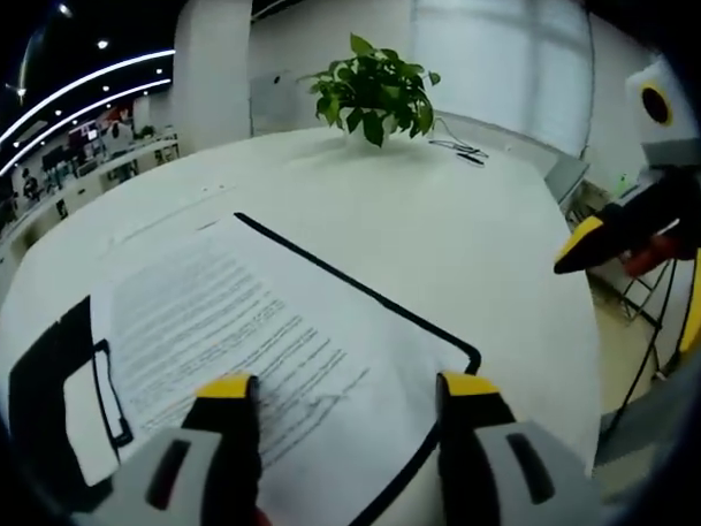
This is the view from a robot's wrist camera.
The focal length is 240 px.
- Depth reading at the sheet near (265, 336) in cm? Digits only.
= 14.1
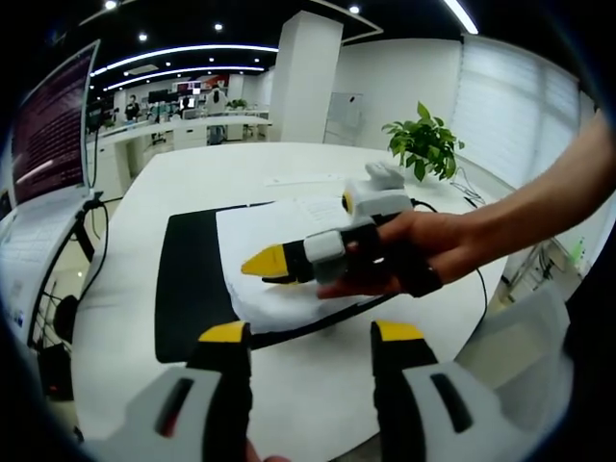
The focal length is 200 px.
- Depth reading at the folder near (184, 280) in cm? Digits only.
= 25.0
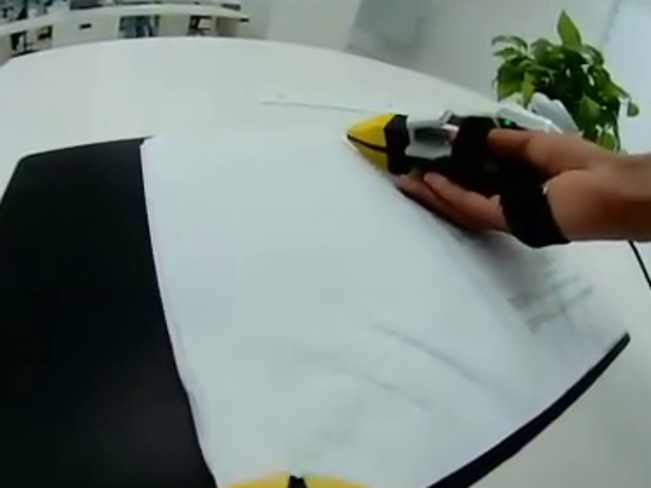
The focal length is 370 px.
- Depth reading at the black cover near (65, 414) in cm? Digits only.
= 10.1
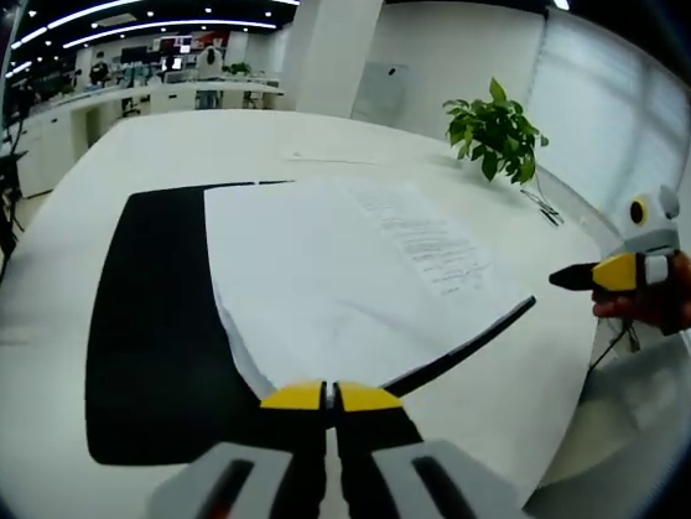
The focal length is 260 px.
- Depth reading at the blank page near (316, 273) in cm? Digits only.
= 22.8
